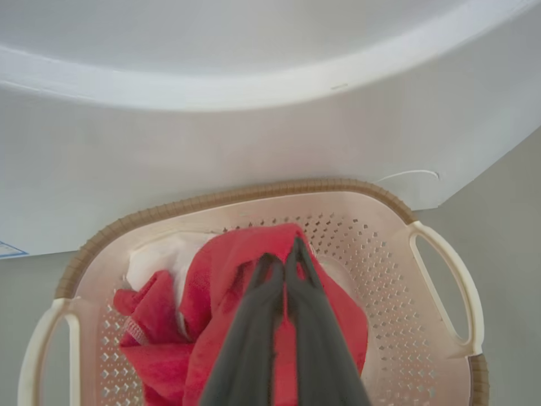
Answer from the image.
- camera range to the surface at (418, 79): 15.9 centimetres
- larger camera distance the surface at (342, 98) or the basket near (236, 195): The basket near (236, 195)
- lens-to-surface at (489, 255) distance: 34.4 centimetres
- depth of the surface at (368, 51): 15.2 centimetres
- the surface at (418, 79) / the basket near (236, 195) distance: 15.7 centimetres
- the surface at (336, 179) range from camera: 24.5 centimetres
